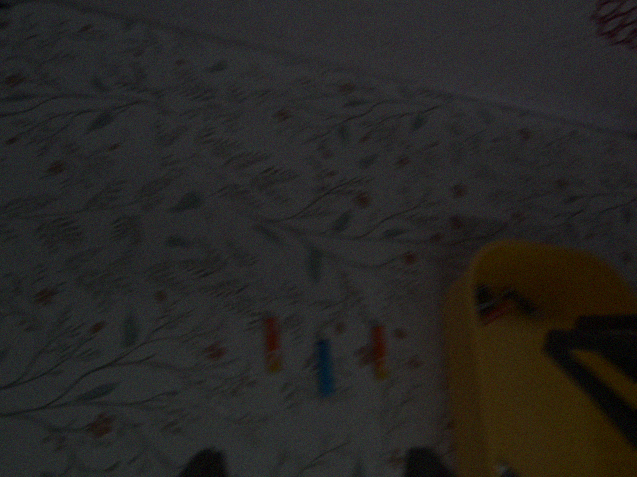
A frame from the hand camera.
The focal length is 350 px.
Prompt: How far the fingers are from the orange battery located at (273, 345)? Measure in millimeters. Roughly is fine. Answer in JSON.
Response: {"answer_mm": 190}

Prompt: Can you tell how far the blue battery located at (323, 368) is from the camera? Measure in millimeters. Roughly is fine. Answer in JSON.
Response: {"answer_mm": 282}

